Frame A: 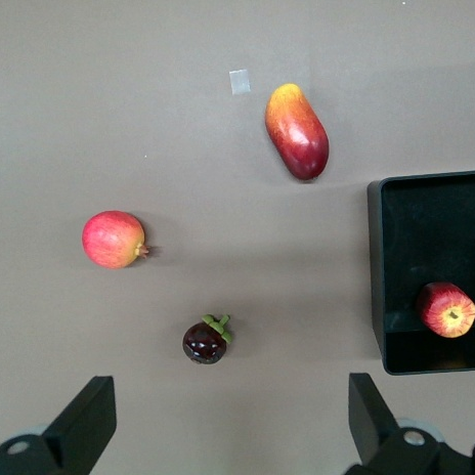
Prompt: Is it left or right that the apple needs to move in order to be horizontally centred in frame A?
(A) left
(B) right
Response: A

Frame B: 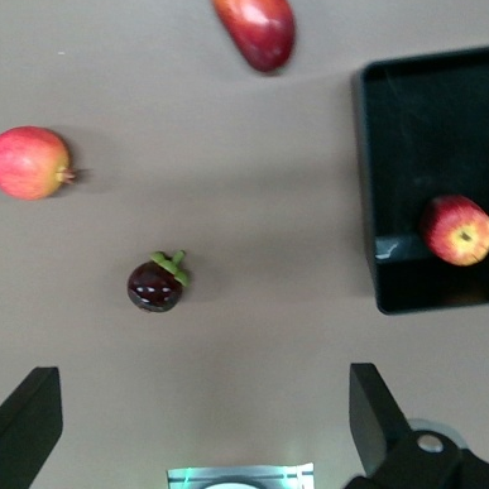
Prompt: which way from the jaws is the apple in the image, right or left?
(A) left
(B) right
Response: B

